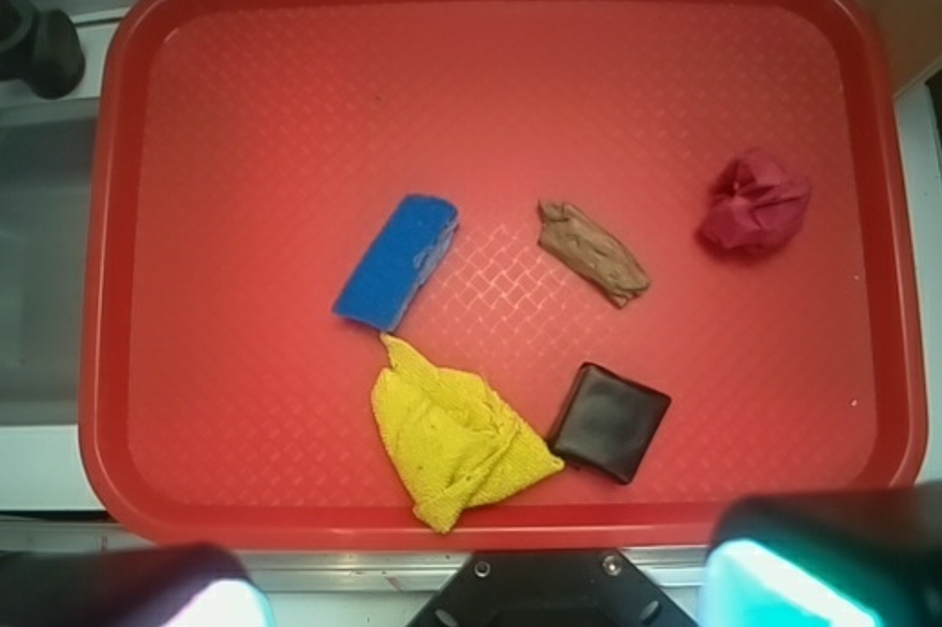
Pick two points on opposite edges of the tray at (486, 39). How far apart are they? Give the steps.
Physical size ≈ 43.2 cm
Opposite edges: (89, 256), (909, 246)
Size in pixels = √((909 - 89)² + (256 - 246)²) = 820 px
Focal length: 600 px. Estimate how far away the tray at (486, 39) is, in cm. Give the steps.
Distance from the camera = focal length × physical size / size in pixels = 600 × 43.2 / 820 = 31.6 cm
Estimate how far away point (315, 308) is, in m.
0.315
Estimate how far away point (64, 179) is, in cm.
33.1
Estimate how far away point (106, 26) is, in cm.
33.9
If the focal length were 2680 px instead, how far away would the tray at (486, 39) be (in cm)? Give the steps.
Distance from the camera = focal length × physical size / size in pixels = 2680 × 43.2 / 820 = 141.2 cm
